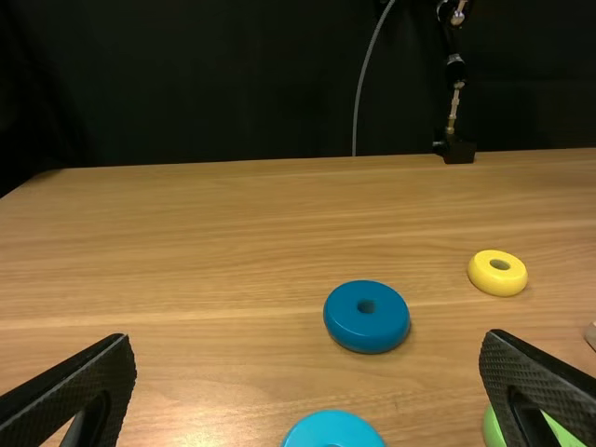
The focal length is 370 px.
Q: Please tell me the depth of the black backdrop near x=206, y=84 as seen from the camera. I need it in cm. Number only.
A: 63.2
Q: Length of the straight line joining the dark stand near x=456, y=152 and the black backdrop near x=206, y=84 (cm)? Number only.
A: 43.4
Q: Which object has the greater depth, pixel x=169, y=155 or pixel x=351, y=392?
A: pixel x=169, y=155
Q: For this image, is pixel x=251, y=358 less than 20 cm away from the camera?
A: no
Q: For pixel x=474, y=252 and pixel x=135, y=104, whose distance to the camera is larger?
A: pixel x=135, y=104
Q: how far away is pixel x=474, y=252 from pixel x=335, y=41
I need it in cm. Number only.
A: 42.8
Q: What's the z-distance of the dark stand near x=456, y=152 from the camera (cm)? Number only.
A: 56.7
